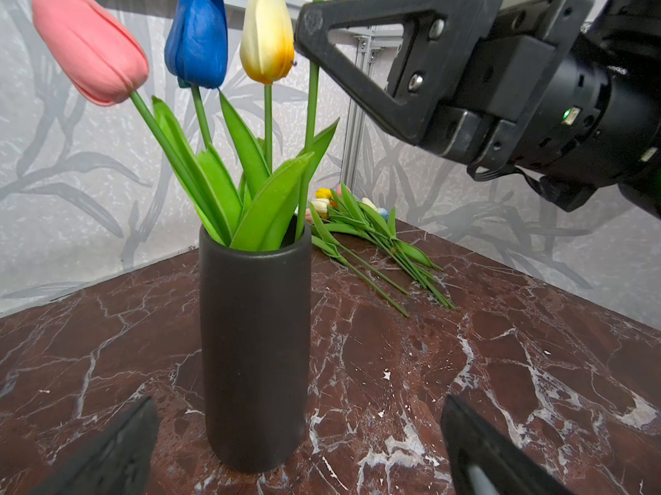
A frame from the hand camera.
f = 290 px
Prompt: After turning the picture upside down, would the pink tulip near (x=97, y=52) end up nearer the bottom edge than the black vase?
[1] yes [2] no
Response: 1

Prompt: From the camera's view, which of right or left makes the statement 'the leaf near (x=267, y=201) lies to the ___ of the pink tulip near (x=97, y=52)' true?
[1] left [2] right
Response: 2

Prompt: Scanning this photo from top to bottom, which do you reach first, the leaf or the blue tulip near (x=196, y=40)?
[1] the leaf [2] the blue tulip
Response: 2

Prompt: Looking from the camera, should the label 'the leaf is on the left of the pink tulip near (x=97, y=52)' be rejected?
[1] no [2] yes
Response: 2

